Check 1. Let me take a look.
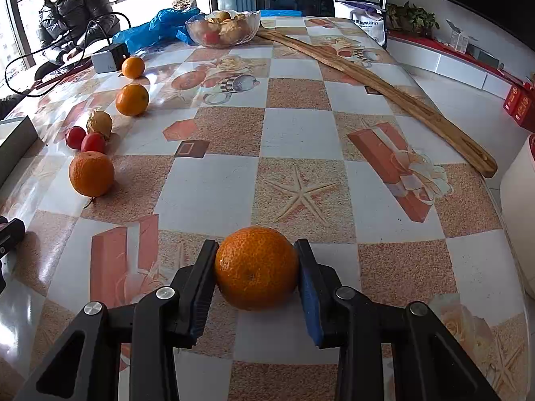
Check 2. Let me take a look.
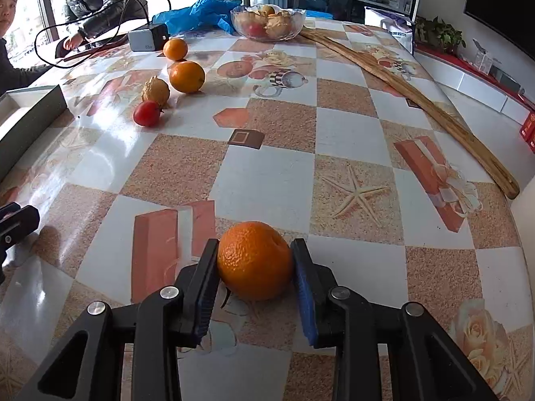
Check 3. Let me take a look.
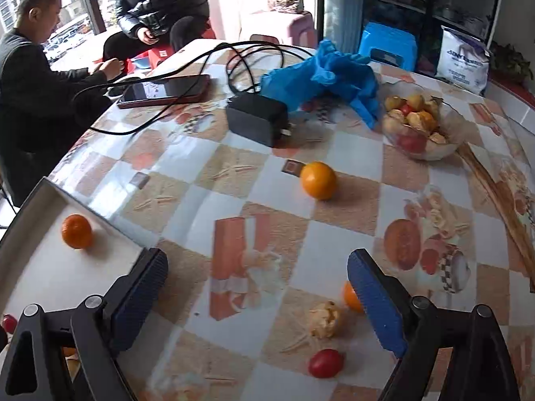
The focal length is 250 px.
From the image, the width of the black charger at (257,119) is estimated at 7.1 cm.
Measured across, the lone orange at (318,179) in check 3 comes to 3.6 cm.
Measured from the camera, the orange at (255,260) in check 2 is 9.3 cm away.
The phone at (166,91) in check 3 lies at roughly 36.2 cm from the camera.
